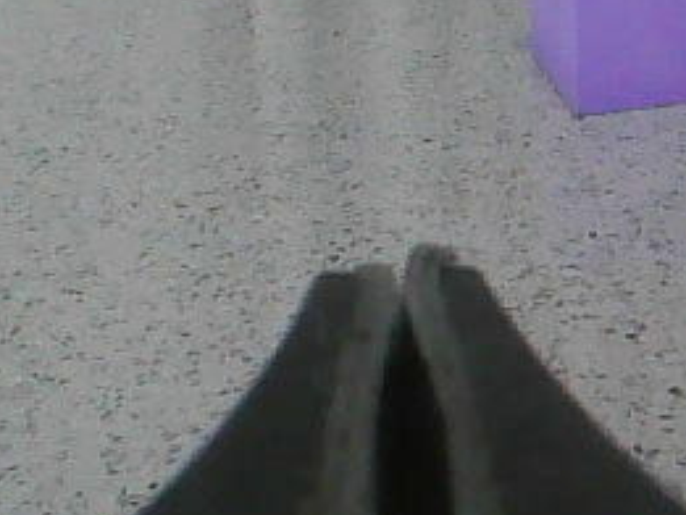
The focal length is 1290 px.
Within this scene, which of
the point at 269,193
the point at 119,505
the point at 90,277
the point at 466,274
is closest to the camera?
the point at 466,274

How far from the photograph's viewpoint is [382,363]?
0.102 metres

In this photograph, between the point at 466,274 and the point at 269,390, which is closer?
the point at 269,390

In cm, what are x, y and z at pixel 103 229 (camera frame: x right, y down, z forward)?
(-6.7, -0.8, 37.0)

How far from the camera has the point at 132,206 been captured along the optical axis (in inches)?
15.05

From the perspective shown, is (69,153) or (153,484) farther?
(69,153)

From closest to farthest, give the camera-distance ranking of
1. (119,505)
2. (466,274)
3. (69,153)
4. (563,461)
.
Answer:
(563,461), (466,274), (119,505), (69,153)

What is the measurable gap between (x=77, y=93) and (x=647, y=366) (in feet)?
0.851

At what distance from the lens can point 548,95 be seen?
427 millimetres

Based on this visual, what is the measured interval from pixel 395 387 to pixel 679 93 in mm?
323

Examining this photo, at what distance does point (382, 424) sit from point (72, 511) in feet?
0.585

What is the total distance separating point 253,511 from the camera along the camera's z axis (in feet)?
0.260

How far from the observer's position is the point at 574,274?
32.4cm

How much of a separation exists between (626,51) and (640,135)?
2.8cm

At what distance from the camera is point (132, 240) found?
0.362 m

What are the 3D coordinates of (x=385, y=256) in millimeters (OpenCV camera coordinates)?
(11, 0, 352)

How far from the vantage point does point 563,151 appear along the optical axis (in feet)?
1.268

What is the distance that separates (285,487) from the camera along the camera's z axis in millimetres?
82

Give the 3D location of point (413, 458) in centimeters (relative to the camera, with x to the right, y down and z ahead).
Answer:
(0.6, 1.5, 10.4)

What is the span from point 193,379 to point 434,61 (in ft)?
0.662

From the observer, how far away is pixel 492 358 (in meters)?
0.100

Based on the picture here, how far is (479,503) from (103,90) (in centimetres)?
40.6

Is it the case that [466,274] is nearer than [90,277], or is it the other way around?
[466,274]
